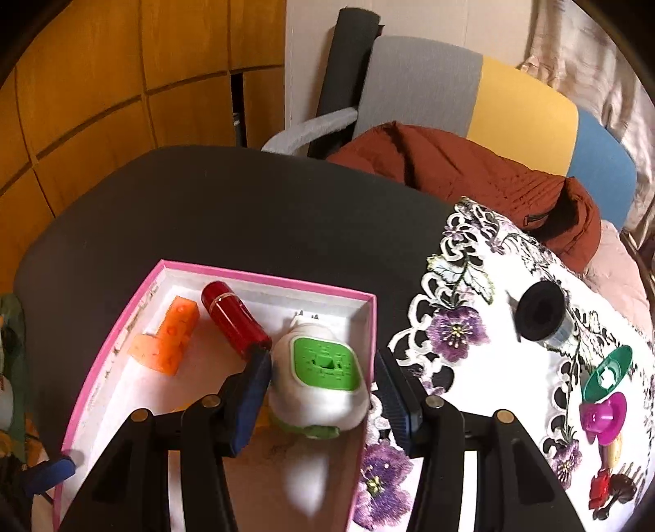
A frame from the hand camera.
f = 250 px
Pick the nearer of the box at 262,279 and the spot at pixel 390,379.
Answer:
It looks like the spot at pixel 390,379 is nearer.
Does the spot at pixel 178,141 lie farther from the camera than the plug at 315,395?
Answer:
Yes.
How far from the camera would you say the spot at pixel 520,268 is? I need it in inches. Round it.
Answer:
I'd say 10in.
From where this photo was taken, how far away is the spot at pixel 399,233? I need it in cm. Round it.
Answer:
26cm from the camera.
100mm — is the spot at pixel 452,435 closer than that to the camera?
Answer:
Yes.
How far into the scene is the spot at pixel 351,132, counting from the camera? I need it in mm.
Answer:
785mm, roughly.
